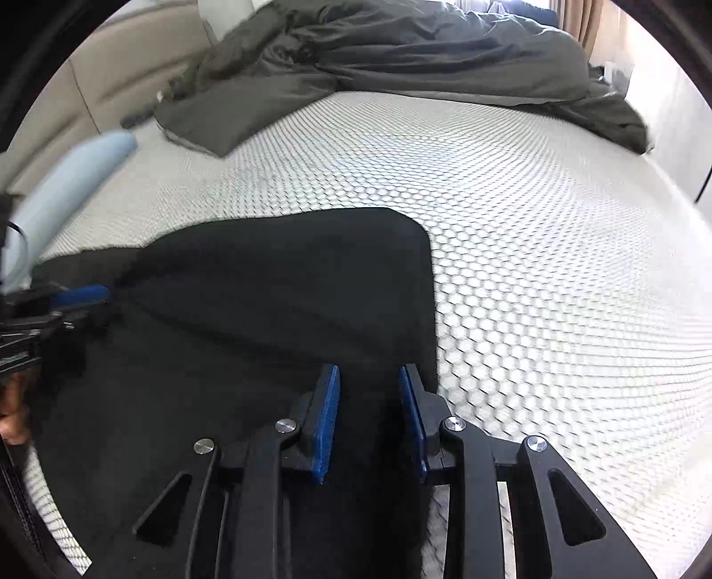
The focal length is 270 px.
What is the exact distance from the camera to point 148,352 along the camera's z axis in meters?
0.12

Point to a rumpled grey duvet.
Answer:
(423, 53)

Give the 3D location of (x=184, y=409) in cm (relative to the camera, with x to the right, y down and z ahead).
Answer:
(-8.8, 5.4, 10.5)

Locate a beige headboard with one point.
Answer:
[111, 67]

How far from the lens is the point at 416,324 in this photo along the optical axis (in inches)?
4.94

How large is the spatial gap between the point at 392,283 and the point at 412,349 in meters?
0.04

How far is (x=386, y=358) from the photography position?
11.8 cm

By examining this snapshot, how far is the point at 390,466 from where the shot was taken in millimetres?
93

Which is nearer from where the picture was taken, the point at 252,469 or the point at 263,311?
the point at 252,469

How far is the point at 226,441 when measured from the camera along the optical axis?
0.321 ft

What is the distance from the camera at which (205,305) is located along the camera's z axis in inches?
5.37

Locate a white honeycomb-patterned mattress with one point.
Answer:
(534, 267)

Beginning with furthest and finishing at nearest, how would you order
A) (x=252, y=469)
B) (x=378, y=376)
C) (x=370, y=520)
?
(x=378, y=376)
(x=370, y=520)
(x=252, y=469)

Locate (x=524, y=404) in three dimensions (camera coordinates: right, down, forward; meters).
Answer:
(0.075, 0.049, 0.104)

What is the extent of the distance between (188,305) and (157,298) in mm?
31

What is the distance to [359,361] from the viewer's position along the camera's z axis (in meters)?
0.12

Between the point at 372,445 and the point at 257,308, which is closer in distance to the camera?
the point at 372,445

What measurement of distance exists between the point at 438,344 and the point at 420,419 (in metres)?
0.06

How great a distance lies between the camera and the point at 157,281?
5.71 inches

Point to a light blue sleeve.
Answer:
(66, 187)

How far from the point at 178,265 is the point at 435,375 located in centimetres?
16.8
